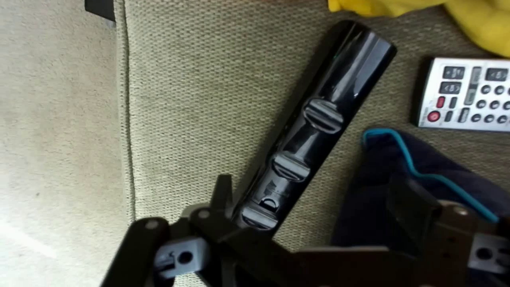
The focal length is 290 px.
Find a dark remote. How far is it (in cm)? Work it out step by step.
Location: (306, 140)
Endpoints: (289, 117), (333, 146)
Size in pixels = √((333 − 289)² + (146 − 117)²) = 53 px
Real size ≈ 3.9 cm
Depth = focal length × real size ÷ size in pixels = 290 × 3.9 ÷ 53 = 21.3 cm
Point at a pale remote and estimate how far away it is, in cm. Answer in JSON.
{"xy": [474, 95], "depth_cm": 21.0}
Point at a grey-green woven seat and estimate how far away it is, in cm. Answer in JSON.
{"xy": [179, 99], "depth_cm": 23.0}
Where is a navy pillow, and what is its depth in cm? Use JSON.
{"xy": [367, 199], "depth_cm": 20.7}
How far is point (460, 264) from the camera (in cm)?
8.0
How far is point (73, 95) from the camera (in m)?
0.701
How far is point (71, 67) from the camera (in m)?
0.676
